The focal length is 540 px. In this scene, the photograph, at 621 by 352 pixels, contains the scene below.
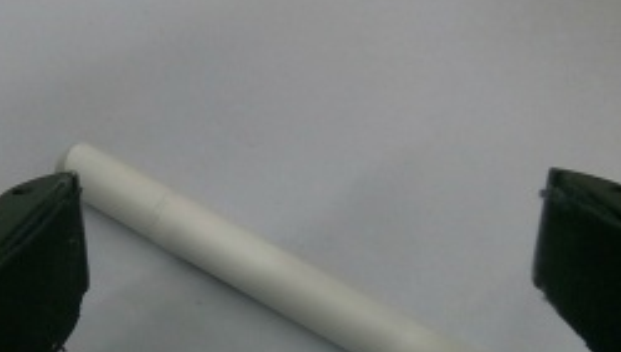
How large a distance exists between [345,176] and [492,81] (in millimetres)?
61

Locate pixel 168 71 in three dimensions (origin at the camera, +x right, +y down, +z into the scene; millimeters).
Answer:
(-42, -31, 156)

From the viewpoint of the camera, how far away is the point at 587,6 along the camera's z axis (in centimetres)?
19.9

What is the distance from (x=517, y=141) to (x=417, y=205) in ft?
0.131

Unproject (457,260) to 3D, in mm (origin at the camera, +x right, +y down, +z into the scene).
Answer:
(37, 21, 142)

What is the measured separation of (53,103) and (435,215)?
10.9cm

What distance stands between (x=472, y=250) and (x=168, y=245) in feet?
0.253

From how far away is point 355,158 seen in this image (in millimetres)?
152

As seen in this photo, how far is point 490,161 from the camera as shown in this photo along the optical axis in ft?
0.522

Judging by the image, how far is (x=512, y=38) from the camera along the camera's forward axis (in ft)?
0.607

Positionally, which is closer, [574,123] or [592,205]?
[592,205]

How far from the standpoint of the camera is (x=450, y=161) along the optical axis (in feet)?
0.514

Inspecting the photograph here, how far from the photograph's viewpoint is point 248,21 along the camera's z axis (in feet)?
0.559

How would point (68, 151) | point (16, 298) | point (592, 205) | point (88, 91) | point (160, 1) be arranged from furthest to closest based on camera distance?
point (160, 1)
point (88, 91)
point (68, 151)
point (592, 205)
point (16, 298)

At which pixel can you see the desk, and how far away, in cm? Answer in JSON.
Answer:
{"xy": [270, 63], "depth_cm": 16.4}

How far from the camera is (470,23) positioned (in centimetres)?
18.5

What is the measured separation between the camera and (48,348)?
7.1 cm

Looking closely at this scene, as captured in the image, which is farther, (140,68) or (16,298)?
(140,68)
